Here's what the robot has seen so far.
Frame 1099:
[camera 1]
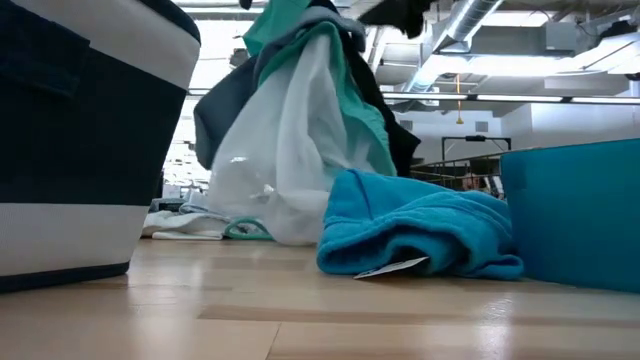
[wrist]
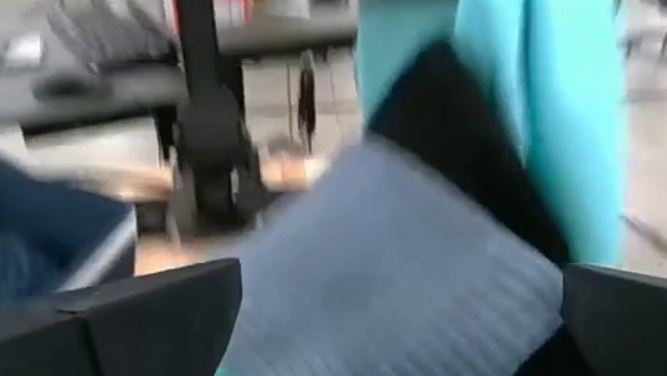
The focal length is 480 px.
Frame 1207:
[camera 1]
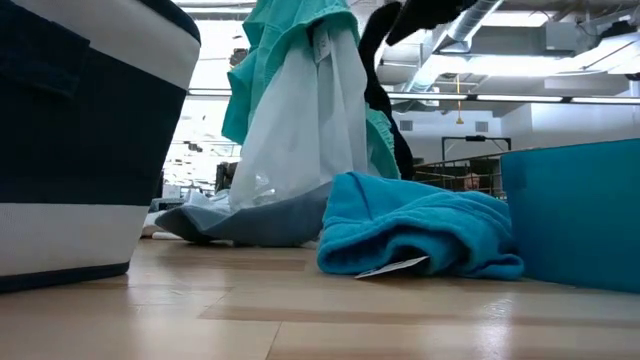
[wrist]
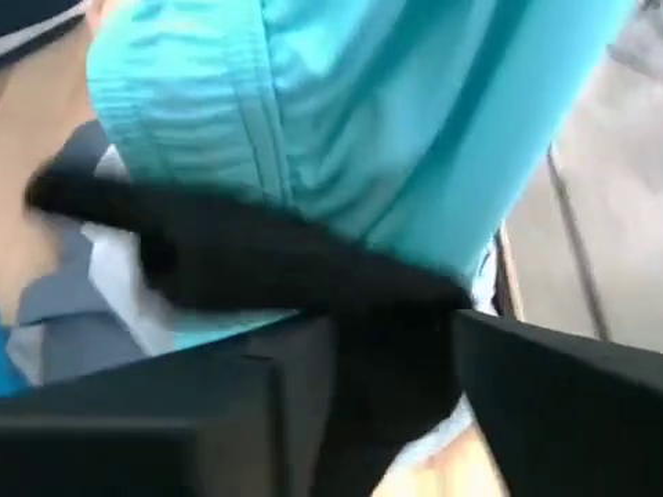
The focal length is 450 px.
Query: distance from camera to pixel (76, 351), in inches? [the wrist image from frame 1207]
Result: 12.5 inches
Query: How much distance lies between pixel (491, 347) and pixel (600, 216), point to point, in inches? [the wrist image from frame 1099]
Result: 1.8 inches
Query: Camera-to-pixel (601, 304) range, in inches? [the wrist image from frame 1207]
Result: 77.9 inches
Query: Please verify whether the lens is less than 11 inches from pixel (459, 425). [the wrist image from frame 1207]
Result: No
